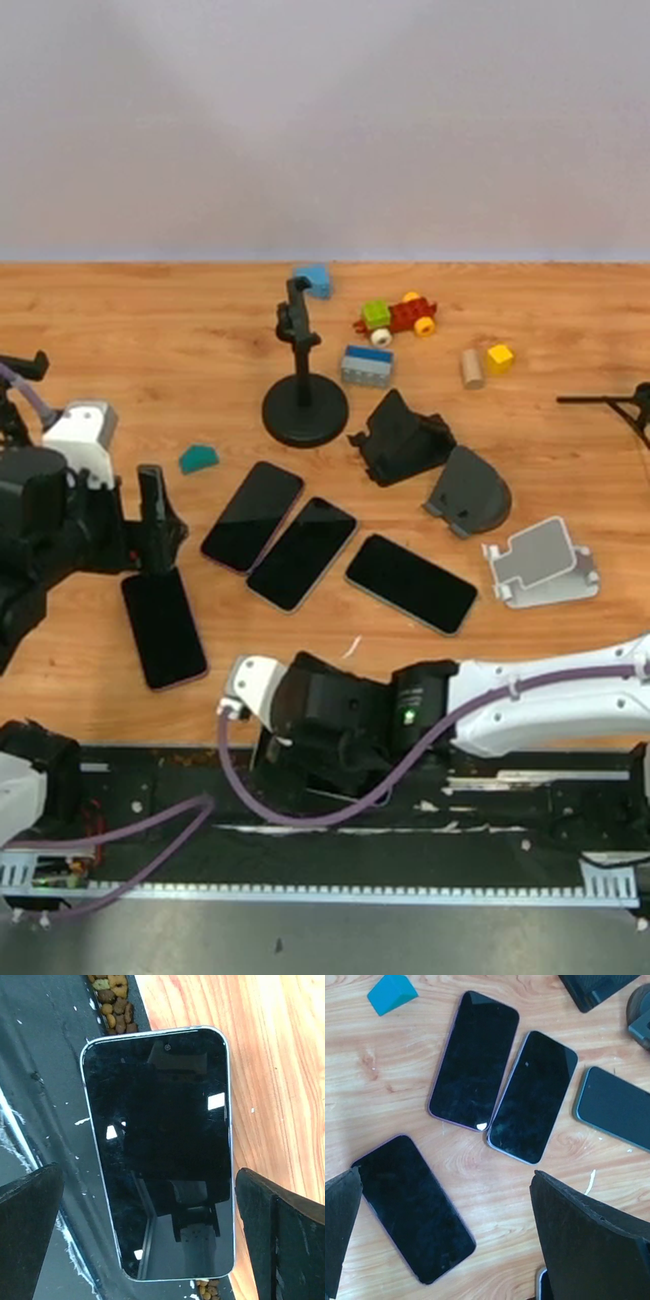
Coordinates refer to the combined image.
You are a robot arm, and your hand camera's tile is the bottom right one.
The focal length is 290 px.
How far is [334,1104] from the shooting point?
273mm

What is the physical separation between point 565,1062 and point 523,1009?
80 millimetres

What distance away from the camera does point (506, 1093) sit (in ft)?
1.088

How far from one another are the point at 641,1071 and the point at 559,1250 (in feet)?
1.207

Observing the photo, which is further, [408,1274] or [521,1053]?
[521,1053]

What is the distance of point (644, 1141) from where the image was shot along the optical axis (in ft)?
1.304

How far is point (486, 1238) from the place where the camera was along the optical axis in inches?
12.70

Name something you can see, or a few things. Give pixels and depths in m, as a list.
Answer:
- teal wedge (392, 992): 0.281 m

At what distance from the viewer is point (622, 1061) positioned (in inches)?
15.84

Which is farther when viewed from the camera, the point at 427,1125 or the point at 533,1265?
the point at 533,1265

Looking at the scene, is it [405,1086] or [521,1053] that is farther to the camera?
[521,1053]

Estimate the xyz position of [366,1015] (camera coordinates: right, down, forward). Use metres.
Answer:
(-0.125, -0.127, 0.289)

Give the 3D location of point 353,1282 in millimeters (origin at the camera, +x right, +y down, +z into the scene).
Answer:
(-132, 143, 271)

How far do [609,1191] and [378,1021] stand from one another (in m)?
0.336

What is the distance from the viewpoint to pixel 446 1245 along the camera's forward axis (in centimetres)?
29.8

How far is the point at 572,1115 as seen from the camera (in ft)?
1.213

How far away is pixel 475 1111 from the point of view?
1.044ft

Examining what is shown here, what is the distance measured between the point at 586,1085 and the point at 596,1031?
7.8 cm
